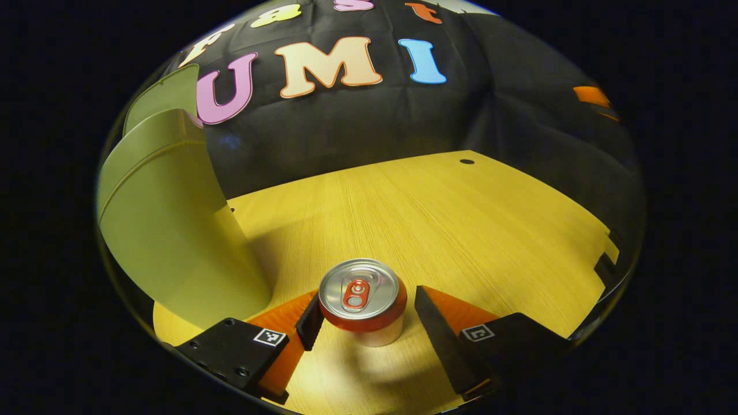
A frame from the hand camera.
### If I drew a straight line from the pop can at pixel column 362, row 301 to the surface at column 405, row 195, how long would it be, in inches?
The vector from the pop can at pixel column 362, row 301 to the surface at column 405, row 195 has a length of 13.0in.

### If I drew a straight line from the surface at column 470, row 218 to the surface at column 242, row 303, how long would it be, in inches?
The vector from the surface at column 470, row 218 to the surface at column 242, row 303 has a length of 15.2in.

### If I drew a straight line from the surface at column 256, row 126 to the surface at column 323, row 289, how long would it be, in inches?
The vector from the surface at column 256, row 126 to the surface at column 323, row 289 has a length of 24.3in.

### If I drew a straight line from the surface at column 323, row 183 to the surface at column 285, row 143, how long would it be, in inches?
The vector from the surface at column 323, row 183 to the surface at column 285, row 143 has a length of 8.4in.

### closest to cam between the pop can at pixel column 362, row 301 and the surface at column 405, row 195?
Between the pop can at pixel column 362, row 301 and the surface at column 405, row 195, the one closer to the camera is the pop can at pixel column 362, row 301.

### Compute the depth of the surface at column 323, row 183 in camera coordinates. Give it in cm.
From where the picture was taken, the surface at column 323, row 183 is about 53.3cm away.

